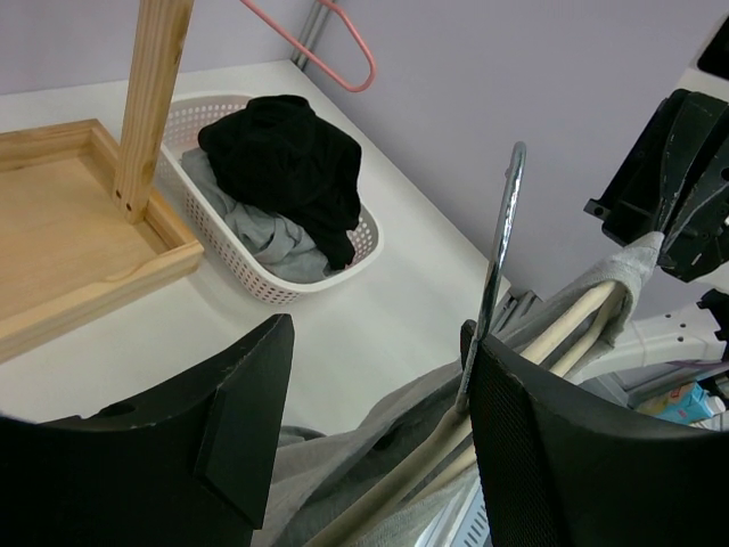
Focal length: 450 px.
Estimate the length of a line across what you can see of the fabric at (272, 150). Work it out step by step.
Real size ≈ 21.8 cm
Opposite edges: (225, 117), (359, 213)
Size in pixels = √((359 - 225)² + (213 - 117)²) = 165 px
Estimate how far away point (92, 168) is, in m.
0.589
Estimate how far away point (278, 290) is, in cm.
55.9
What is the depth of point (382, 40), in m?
0.897
